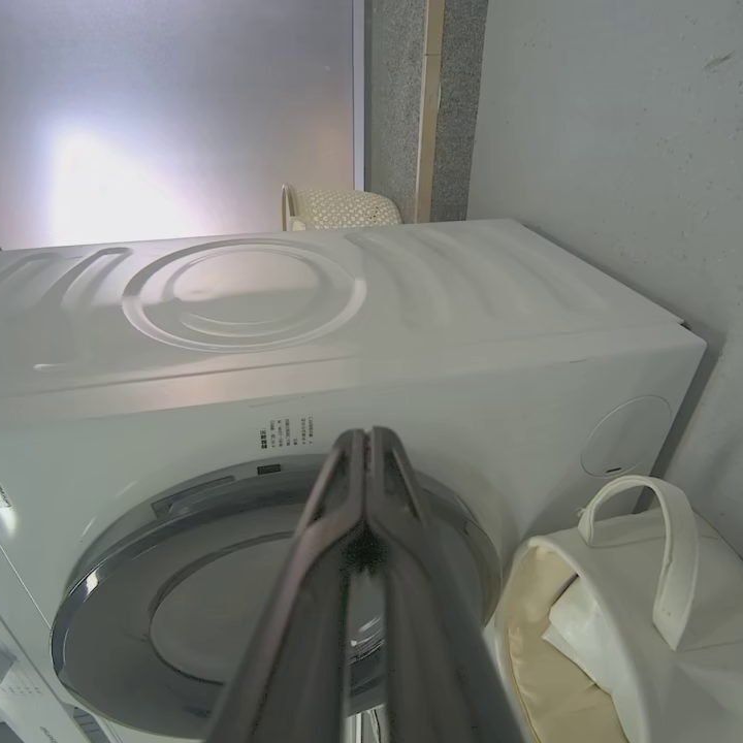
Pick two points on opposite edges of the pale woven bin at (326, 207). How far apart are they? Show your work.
Real span ≈ 21.3 cm
Opposite edges: (282, 207), (395, 207)
Span in the image = 395 − 282 = 113 px
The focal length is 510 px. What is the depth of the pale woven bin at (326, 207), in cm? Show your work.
Depth = focal length × real span / span in the image = 510 × 21.3 / 113 = 96.1 cm
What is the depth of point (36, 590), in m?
0.434
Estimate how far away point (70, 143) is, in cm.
102.6
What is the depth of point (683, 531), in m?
0.359
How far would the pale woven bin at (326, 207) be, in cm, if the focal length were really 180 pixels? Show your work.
Depth = focal length × real span / span in the image = 180 × 21.3 / 113 = 33.9 cm
